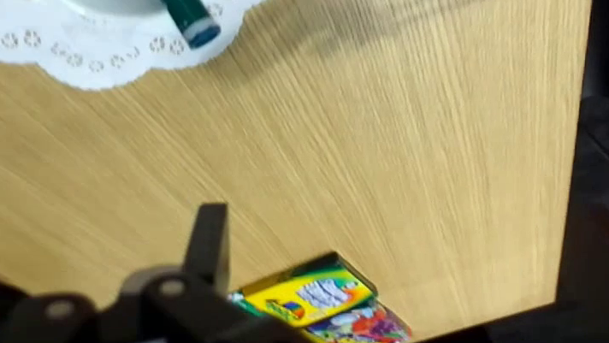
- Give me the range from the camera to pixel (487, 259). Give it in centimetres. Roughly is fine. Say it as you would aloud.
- ninety-four centimetres
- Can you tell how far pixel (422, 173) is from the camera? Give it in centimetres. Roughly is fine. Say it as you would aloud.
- seventy-one centimetres
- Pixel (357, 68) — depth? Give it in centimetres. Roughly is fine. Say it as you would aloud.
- fifty-four centimetres
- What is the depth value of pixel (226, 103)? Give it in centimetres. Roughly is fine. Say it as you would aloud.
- fifty-five centimetres
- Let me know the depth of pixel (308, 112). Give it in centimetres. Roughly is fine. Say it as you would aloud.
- fifty-eight centimetres
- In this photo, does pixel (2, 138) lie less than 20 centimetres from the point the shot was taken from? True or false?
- false
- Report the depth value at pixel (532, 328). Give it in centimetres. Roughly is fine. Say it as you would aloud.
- four hundred two centimetres
